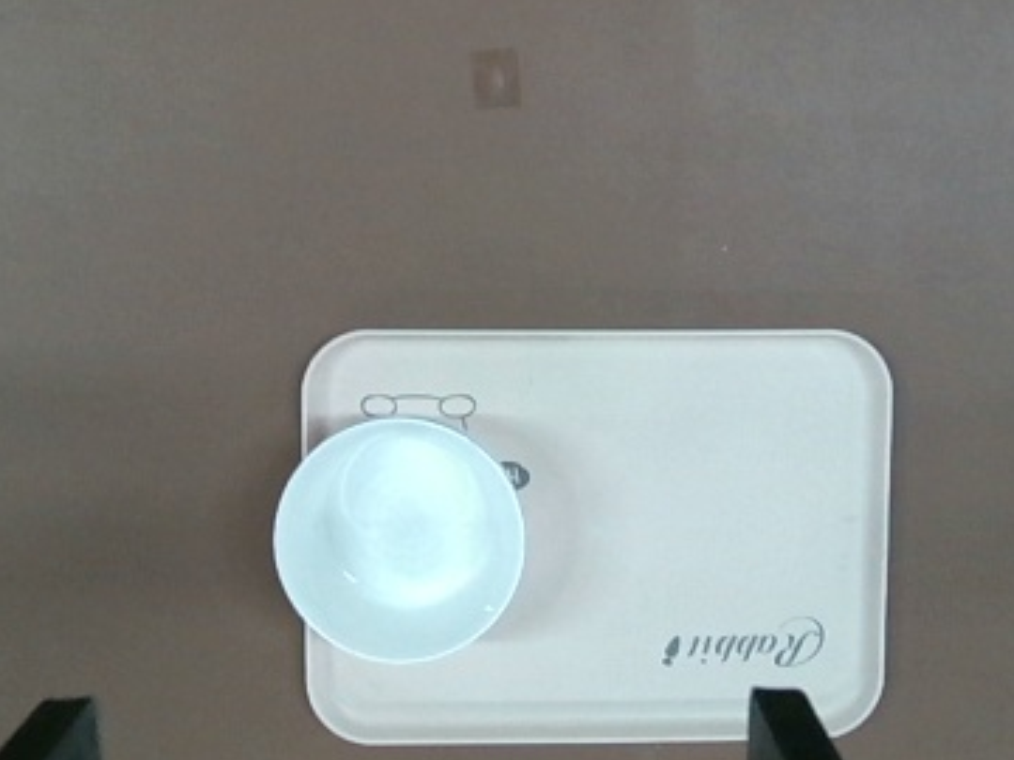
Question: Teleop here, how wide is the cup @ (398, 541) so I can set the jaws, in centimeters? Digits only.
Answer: 11.8

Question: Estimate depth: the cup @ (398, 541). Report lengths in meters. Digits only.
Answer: 0.558

